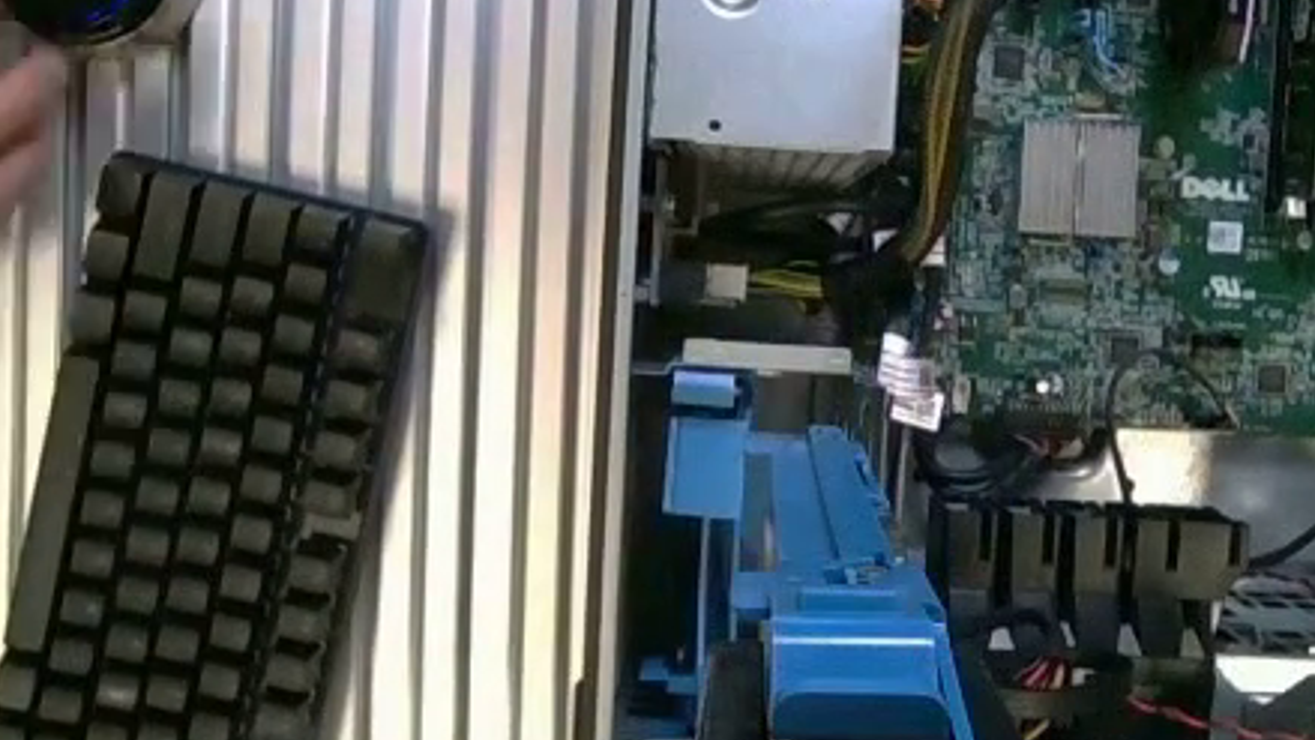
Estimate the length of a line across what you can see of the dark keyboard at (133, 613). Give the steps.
Actual span ≈ 12.0 cm
Endpoints: (15, 588), (331, 656)
Span in pixels = √((331 − 15)² + (656 − 588)²) = 323 px
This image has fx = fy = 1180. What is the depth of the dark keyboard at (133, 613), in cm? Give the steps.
Distance = focal length × actual span / span in pixels = 1180 × 12.0 / 323 = 43.8 cm
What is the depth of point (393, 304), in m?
0.45
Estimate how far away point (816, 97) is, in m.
0.30
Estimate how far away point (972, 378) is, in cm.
45.3
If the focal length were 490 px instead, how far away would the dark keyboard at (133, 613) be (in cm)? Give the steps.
Distance = focal length × actual span / span in pixels = 490 × 12.0 / 323 = 18.2 cm
